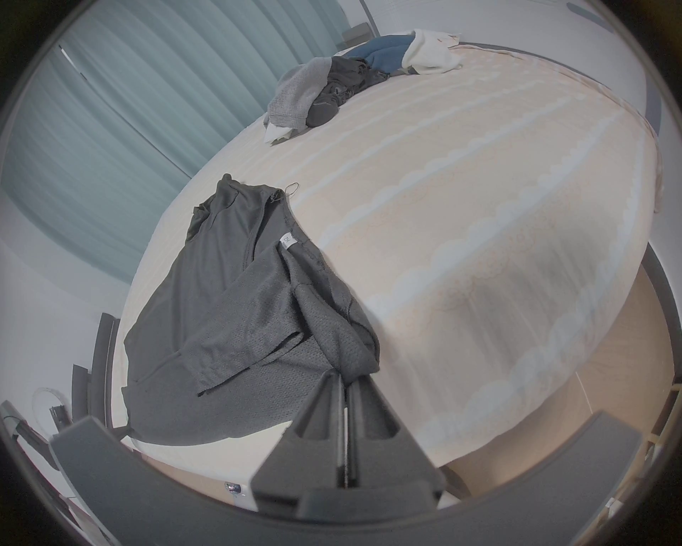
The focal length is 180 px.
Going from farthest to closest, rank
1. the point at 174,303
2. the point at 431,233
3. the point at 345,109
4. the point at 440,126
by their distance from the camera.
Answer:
the point at 345,109
the point at 174,303
the point at 440,126
the point at 431,233

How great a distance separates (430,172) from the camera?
0.455 feet

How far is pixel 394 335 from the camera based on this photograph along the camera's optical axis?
0.10 m

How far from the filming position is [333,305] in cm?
11.5

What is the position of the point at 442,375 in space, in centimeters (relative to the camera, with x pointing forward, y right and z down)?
(8.1, 5.3, 5.3)

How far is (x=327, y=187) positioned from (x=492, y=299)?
180mm

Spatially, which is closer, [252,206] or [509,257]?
[509,257]

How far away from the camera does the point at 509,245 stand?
0.287ft

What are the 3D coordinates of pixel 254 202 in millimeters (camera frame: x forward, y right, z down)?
(234, -120, -99)

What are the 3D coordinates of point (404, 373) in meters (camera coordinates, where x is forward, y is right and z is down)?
(0.089, 0.034, 0.054)

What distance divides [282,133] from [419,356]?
1.426 ft

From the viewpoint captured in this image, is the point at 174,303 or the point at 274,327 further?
the point at 174,303

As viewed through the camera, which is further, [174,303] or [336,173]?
[174,303]

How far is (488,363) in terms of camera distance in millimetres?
73

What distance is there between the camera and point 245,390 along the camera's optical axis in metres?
0.12

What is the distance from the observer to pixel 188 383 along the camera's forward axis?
0.14 meters

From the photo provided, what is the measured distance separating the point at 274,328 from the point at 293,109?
1.233 feet

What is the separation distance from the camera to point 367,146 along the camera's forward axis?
0.646ft

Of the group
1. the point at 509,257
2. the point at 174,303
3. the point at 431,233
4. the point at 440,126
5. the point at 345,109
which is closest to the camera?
the point at 509,257

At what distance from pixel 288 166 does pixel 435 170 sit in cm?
21.9

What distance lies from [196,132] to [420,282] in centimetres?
172.6

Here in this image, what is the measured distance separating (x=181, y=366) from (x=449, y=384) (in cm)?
25.5

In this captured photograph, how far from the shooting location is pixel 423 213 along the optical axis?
0.408 ft
